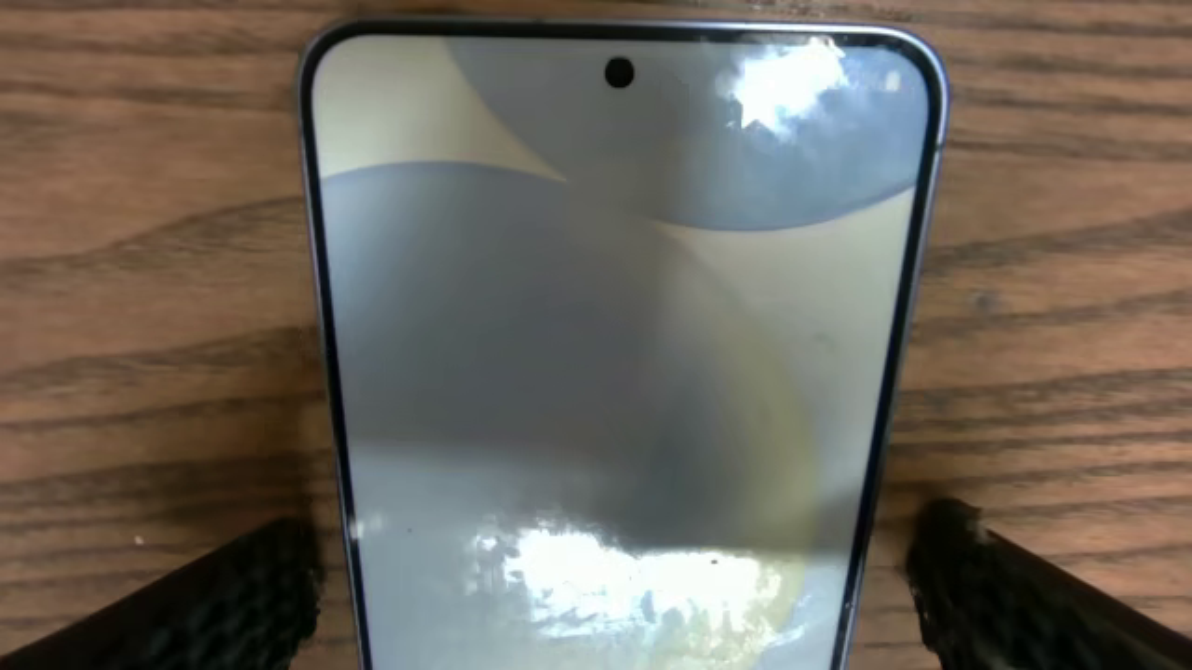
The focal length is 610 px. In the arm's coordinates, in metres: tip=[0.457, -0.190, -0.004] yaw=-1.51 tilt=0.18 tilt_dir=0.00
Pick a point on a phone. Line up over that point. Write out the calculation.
Phone: pixel (619, 198)
Going straight down, the gripper lands at: (591, 550)
Offset right in the image ≈ 0.002 m
Offset up in the image ≈ 0.054 m
Image right, in the arm's axes = (cos(yaw), sin(yaw)) = (cos(-1.51), sin(-1.51)) = (0.061, -0.998)
Image up, in the arm's axes = (-sin(yaw), cos(yaw)) = (0.998, 0.061)
Move = offset right × image right + offset up × image up = 0.002 × (0.061, -0.998) + 0.054 × (0.998, 0.061) = (0.054, 0.001) m
Target = tip + move = (0.457, -0.190) + (0.054, 0.001) = (0.511, -0.189) m
Length of the move = √(0.054² + 0.001²) = 0.054 m
Lined up to begin with (within 0.02 m)? 0.054 ≥ 0.02, so no
